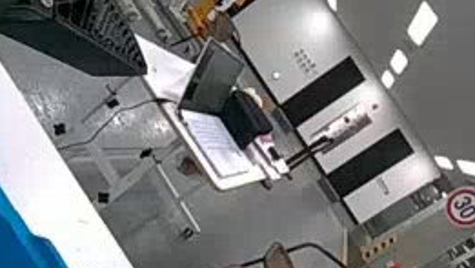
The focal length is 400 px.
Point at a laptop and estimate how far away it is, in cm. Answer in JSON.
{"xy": [219, 66], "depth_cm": 129.0}
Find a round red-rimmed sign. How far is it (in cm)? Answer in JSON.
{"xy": [466, 201], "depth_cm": 459.8}
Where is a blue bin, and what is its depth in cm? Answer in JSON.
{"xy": [11, 267], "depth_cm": 29.4}
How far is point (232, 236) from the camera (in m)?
2.97
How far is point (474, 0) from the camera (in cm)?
361.5
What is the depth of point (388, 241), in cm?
797.8
